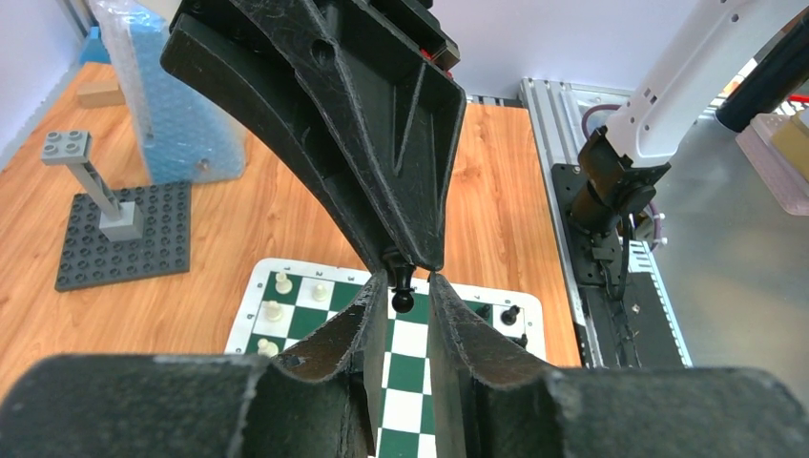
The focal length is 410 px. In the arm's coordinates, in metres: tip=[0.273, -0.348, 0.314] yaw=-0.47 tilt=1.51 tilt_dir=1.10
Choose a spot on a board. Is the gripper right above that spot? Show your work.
Board: pixel (405, 438)
Going straight down, the gripper lands at: (408, 281)
Offset right in the image: about 0.017 m
Offset up in the image: about -0.006 m
Image right, in the arm's axes = (cos(yaw), sin(yaw)) = (cos(-0.47), sin(-0.47)) = (0.892, -0.453)
Image up, in the arm's axes = (-sin(yaw), cos(yaw)) = (0.453, 0.892)
Move = offset right * image right + offset up * image up = 0.017 * (0.892, -0.453) + (-0.006) * (0.453, 0.892) = (0.012, -0.013) m
Target = tip + move = (0.273, -0.348) + (0.012, -0.013) = (0.285, -0.361) m
Distance to move = sqrt(0.012^2 + (-0.013)^2) = 0.018 m
Lined up (within 0.02 m)? 0.018 < 0.02, so yes
